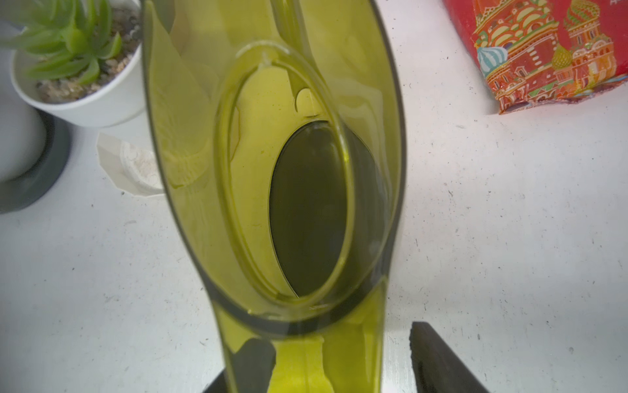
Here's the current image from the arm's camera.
The red candy bag seen at (x=548, y=49), relative to the gripper: left side or right side? Tell me briefly.

That's right.

Check whether the green succulent seen at (x=66, y=34) lies right of the TCP.

No

So how far away from us is the green succulent seen at (x=66, y=34) in this picture? Tell me briefly.

About 13.0 centimetres.

